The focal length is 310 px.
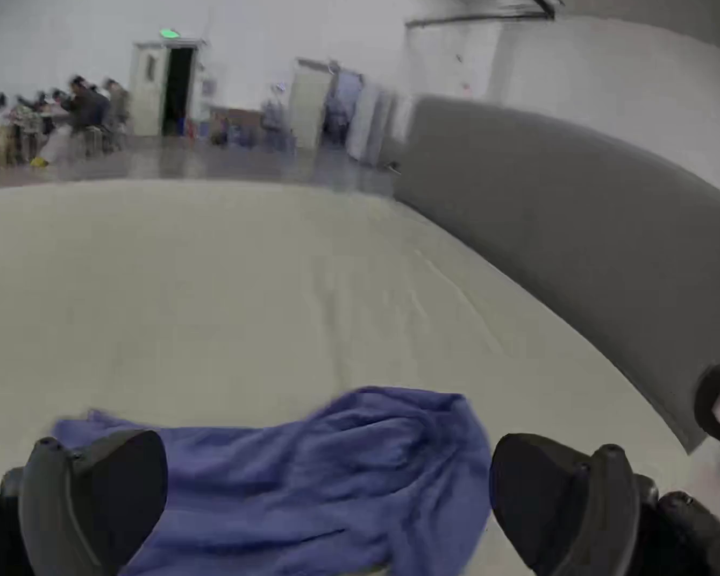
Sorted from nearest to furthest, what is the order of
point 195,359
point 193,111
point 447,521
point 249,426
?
point 447,521
point 249,426
point 195,359
point 193,111

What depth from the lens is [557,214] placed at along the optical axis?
2.328 feet

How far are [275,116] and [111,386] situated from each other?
6749 mm

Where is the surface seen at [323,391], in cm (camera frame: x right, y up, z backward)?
(-4.2, -12.4, -35.2)

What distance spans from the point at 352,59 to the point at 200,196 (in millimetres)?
7285

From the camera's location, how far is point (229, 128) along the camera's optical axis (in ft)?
17.344

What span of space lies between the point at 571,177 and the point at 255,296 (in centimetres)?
81.1

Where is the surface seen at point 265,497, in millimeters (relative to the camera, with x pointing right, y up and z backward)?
(-78, -181, -214)

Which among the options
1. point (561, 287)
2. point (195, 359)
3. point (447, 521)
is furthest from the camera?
point (561, 287)

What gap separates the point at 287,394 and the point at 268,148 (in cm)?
639.1

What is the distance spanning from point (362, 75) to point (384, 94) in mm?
1167

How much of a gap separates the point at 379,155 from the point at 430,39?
12.800 feet

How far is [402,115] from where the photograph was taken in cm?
732.8

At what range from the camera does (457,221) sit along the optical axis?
1051 mm

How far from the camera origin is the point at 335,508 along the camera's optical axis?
218mm

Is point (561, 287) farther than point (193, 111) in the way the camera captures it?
No

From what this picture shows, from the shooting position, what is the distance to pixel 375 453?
0.849ft

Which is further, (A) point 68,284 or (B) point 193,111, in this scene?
(B) point 193,111

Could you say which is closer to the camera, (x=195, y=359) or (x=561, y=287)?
(x=195, y=359)

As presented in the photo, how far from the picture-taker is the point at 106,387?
0.816ft

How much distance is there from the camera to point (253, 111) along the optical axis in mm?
5424

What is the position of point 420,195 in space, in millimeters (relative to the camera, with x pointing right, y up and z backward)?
(252, 380, -1213)

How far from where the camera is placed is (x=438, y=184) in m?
1.112
